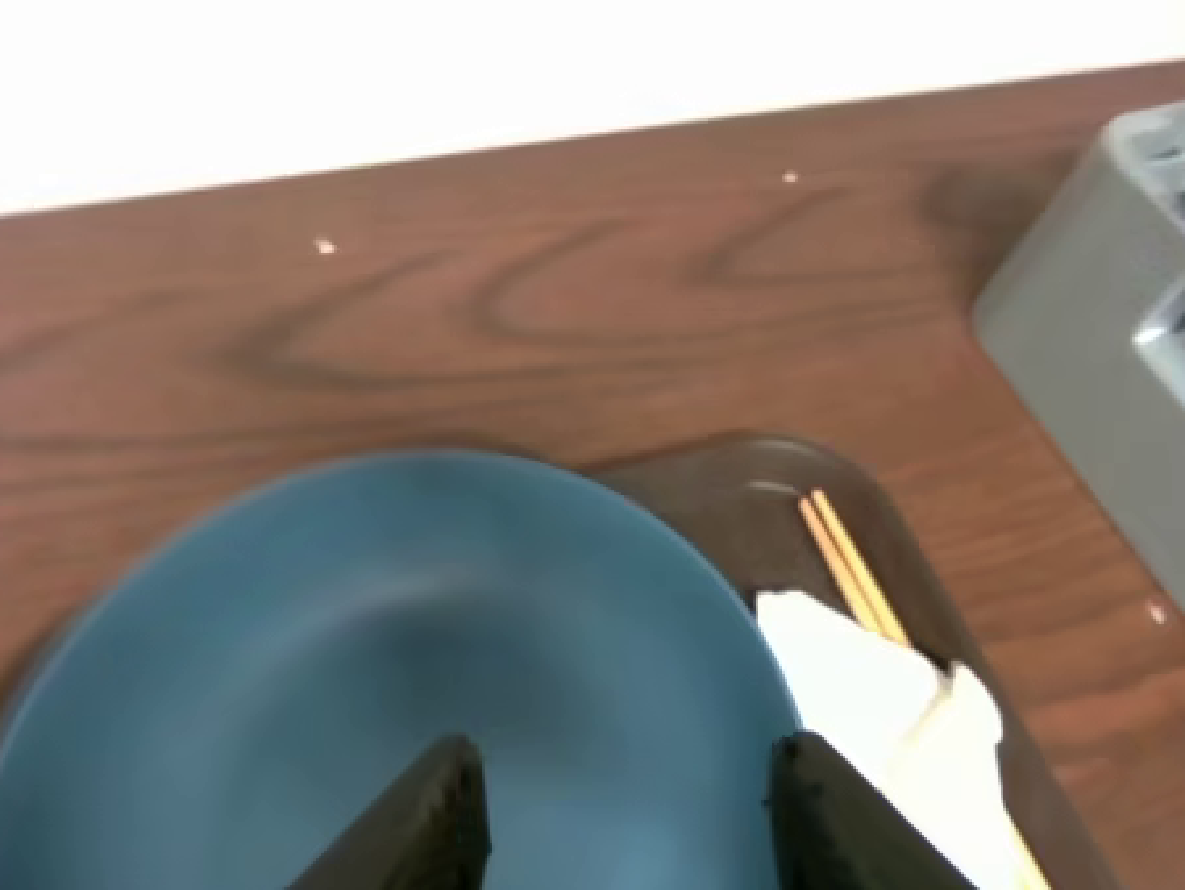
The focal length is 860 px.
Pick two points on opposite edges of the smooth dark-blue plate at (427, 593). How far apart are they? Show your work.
Actual size ≈ 20.0 cm
Edge pixels: (17, 700), (788, 700)
Size in the image = 788 - 17 = 771 px
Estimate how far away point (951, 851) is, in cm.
24.5
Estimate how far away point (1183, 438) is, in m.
0.305
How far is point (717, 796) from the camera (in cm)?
23.8
